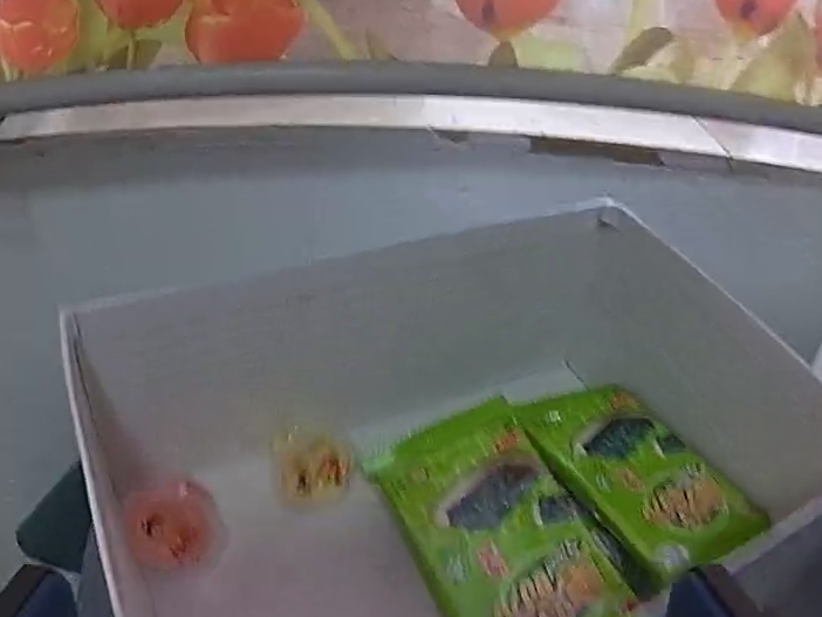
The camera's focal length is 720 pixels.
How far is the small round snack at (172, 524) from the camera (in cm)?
33.0
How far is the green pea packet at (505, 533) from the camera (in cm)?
31.9
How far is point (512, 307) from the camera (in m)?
0.38
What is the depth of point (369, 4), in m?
0.31
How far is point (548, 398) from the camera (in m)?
0.39
